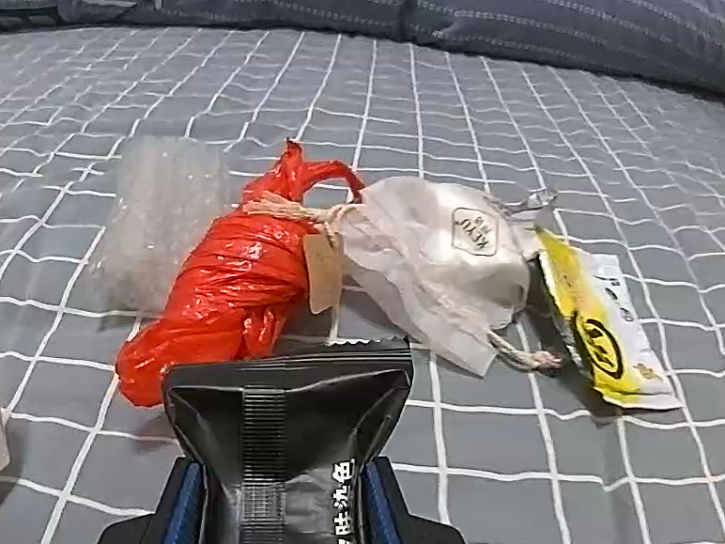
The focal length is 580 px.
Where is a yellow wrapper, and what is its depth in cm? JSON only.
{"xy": [602, 325], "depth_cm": 27.1}
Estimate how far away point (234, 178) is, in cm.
39.2
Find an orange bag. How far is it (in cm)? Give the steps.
Position in the image: (245, 297)
Edges: (193, 249), (288, 322)
Apparent span = √((288 - 193)² + (322 - 249)²) = 120 px
Physical span ≈ 5.2 cm
Depth = focal length × physical span / apparent span = 580 × 5.2 / 120 = 25.1 cm
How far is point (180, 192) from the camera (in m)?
0.316
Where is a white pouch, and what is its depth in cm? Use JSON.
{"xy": [447, 259], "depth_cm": 27.9}
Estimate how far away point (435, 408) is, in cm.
25.0
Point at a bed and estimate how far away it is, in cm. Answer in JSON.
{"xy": [696, 522], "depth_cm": 19.8}
